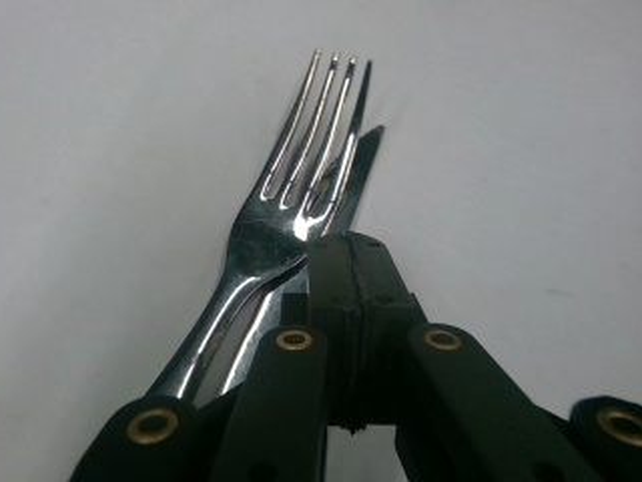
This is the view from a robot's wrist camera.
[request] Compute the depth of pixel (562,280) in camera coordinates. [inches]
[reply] roughly 4.7 inches
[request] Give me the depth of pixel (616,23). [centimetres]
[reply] roughly 15.2 centimetres
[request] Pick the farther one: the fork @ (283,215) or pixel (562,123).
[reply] pixel (562,123)
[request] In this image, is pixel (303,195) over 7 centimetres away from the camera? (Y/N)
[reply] Y
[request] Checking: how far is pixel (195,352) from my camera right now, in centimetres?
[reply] roughly 8.9 centimetres
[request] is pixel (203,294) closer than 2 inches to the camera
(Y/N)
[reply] N
